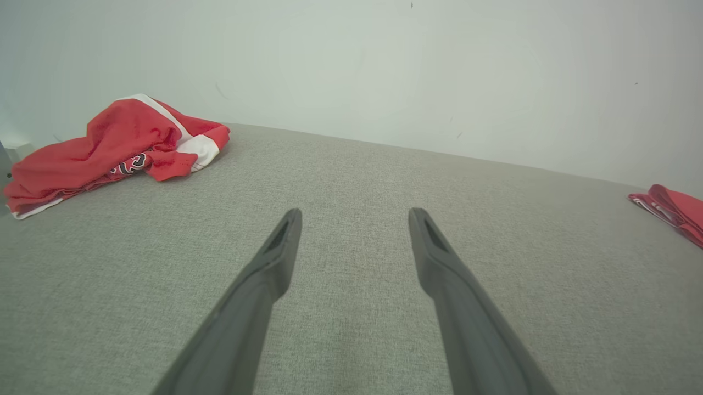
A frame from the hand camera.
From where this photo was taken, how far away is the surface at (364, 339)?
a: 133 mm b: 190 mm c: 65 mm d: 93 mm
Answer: b
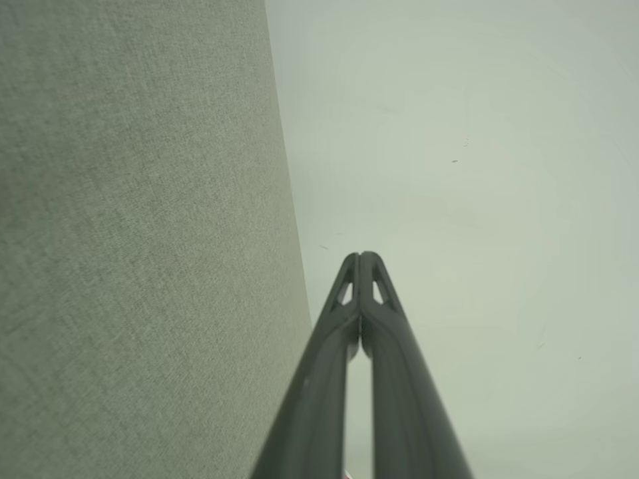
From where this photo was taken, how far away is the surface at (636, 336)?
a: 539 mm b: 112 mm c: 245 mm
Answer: a
